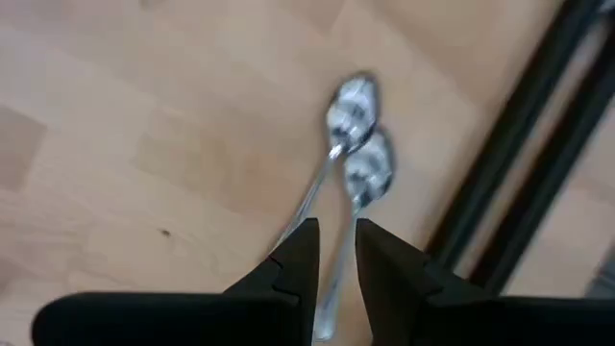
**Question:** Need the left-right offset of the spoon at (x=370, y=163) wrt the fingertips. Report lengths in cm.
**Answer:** 3.5 cm right

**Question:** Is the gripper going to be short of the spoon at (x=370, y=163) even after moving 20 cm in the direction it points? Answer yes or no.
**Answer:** no

